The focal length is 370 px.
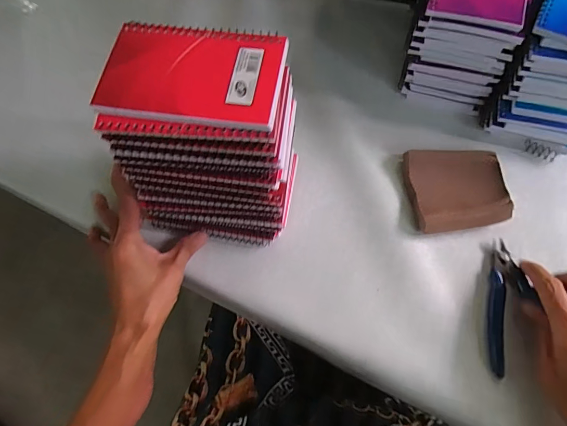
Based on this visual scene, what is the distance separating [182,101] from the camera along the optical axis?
10.34 inches

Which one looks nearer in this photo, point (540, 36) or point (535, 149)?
point (540, 36)

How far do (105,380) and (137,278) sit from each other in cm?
8.0

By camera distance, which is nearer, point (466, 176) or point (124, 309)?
point (124, 309)

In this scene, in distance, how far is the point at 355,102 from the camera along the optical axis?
426 mm

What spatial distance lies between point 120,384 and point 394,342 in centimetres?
22.9

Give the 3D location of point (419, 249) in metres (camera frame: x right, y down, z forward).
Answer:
(0.130, 0.035, 0.350)

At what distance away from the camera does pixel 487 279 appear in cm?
33.7

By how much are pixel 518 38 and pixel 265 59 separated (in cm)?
22.7

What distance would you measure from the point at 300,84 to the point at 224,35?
15.5cm

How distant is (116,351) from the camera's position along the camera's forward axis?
0.29m

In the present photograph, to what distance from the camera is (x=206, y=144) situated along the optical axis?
0.865 feet

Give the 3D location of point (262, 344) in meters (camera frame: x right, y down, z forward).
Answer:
(-0.030, 0.185, 0.515)

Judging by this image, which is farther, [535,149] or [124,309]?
[535,149]

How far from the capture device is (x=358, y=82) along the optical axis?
17.12 inches

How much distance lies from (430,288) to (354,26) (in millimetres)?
341

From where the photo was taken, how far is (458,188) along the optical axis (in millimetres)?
360

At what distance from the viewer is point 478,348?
31.5cm

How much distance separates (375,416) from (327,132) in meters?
0.36

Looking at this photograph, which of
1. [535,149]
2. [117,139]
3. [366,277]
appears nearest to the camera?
[117,139]

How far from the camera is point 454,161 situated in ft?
1.21

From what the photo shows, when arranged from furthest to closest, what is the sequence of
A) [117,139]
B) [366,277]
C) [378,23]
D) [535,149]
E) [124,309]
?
[378,23] → [535,149] → [366,277] → [124,309] → [117,139]

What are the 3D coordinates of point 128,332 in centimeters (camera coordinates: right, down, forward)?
(-12.6, 9.7, 29.6)
